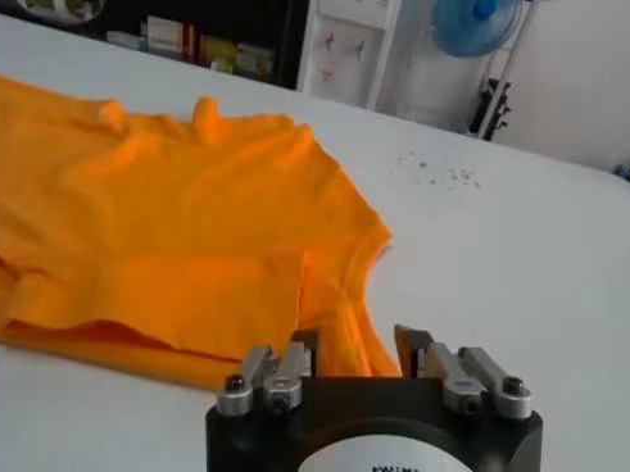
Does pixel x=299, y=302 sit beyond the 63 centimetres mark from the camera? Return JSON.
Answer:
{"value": false}
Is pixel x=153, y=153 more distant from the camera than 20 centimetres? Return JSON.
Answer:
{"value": true}
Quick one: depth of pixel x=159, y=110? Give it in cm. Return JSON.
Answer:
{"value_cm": 50.3}
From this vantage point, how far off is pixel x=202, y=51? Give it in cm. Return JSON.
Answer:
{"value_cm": 179.1}
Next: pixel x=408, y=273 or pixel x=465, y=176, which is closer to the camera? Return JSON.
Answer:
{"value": "pixel x=408, y=273"}
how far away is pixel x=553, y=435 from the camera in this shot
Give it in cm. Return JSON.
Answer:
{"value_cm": 24.8}
